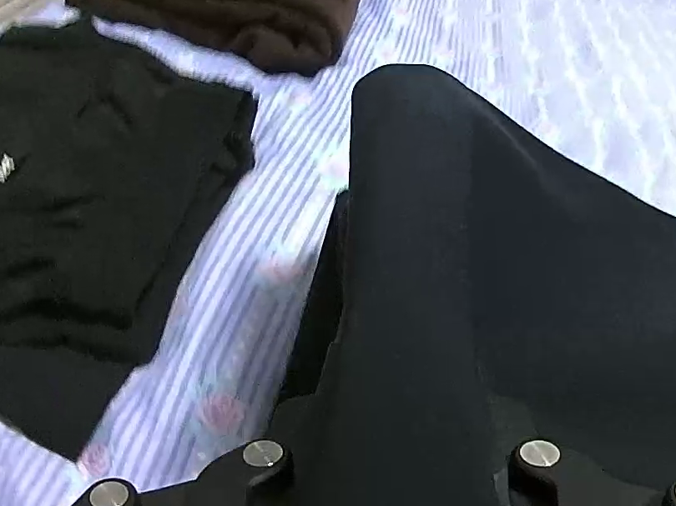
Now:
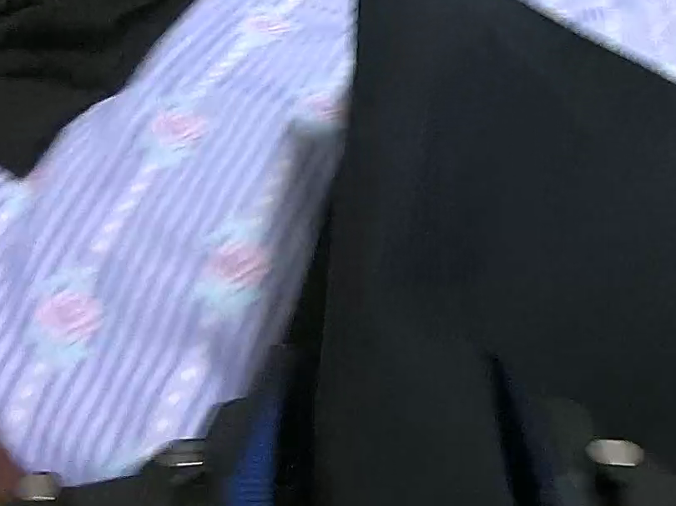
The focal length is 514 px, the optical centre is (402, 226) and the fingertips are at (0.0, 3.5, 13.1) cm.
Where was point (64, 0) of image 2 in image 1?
[74, 255]
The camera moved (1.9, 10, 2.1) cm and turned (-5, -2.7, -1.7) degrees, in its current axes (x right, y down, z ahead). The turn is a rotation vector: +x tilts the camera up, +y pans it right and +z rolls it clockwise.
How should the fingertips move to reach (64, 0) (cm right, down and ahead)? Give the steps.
In image 1: (74, 255)
Lens distortion: too large to triangulate
Estimated depth ≈ 18.8 cm
Right of the camera ≈ -16.1 cm
Down from the camera ≈ -10.8 cm
Offset = (right, down, depth) - fingertips = (-16.1, -10.8, 18.8) - (0.0, 3.5, 13.1) = (-16.1, -14.3, 5.7) cm
Between the fingers? no
